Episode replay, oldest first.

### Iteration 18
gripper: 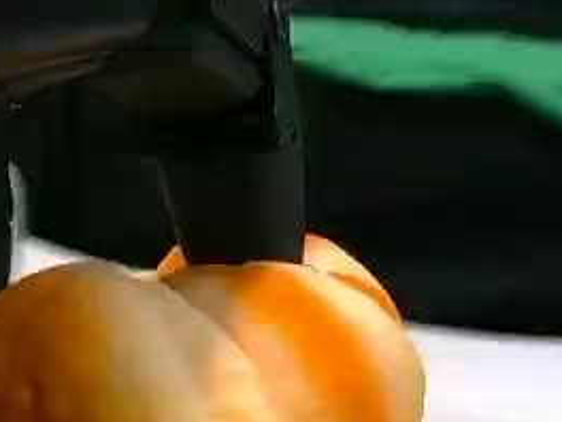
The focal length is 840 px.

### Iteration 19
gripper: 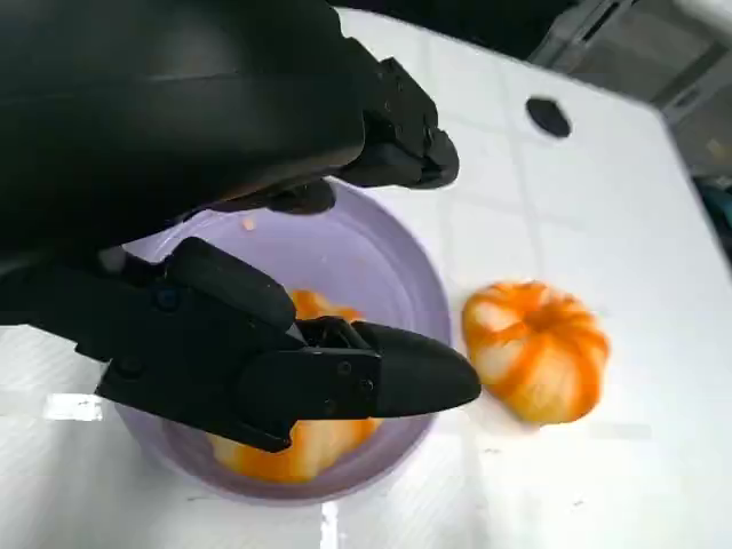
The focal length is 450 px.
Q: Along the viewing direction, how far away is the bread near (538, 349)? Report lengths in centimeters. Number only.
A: 28.0
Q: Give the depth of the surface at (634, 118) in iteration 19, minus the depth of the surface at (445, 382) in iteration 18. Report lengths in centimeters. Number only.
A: 14.4
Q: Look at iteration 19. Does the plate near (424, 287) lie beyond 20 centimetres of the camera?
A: Yes
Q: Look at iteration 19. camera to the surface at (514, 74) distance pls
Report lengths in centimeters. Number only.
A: 48.5
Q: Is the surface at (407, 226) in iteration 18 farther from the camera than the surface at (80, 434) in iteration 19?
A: Yes
